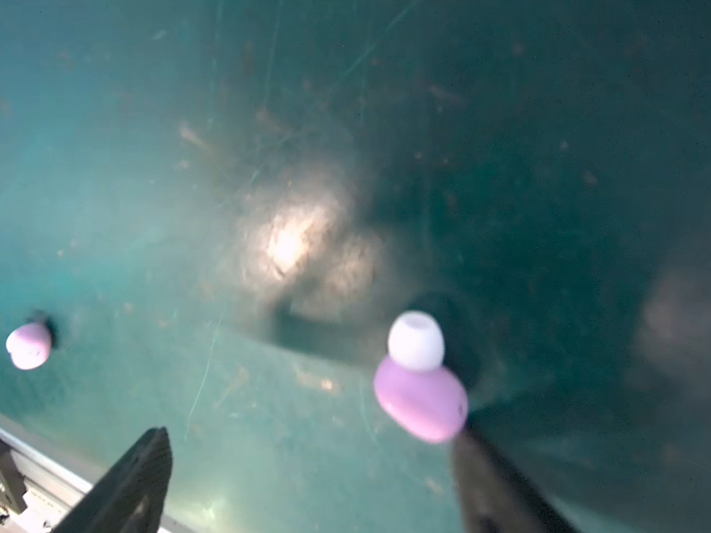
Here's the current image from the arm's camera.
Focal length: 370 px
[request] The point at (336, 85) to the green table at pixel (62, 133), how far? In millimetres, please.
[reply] 98 mm.
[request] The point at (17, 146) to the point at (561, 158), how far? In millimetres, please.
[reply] 169 mm.
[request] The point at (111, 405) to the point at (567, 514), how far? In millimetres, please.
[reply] 181 mm.
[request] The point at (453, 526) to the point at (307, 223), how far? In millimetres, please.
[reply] 96 mm.
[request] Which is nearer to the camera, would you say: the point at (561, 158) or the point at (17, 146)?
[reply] The point at (561, 158).
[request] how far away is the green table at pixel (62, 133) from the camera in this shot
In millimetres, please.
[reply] 106 mm.
